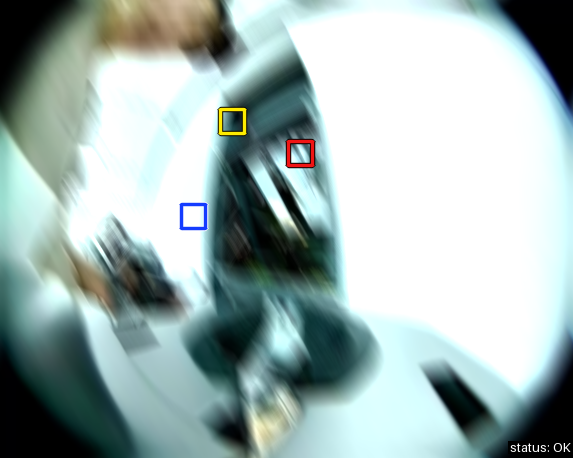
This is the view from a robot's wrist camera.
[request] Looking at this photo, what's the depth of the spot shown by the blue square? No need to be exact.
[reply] ~694 millimetres
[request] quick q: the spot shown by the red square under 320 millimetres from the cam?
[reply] No
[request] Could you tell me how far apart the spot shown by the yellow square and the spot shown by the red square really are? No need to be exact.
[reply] ~760 millimetres
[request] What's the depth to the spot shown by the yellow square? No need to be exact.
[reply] ~971 millimetres
